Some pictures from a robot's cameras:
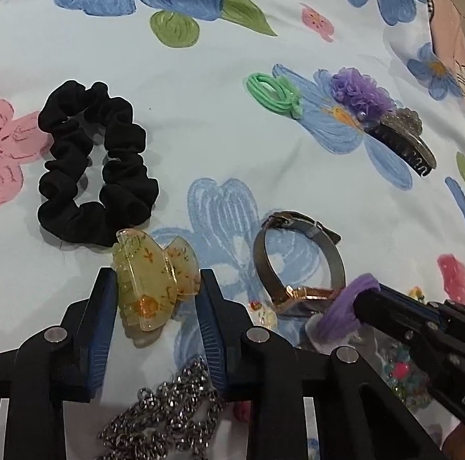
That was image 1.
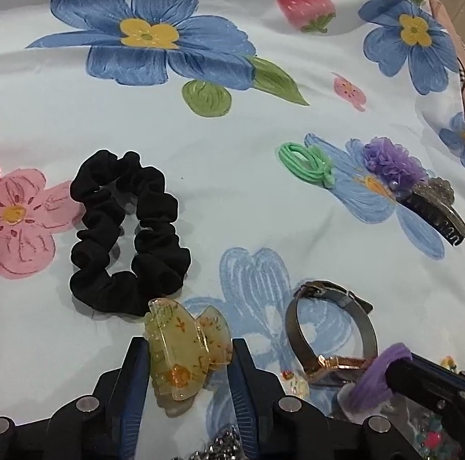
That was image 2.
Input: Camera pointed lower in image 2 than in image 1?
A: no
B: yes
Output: A: no
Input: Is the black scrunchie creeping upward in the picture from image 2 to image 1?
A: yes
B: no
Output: A: yes
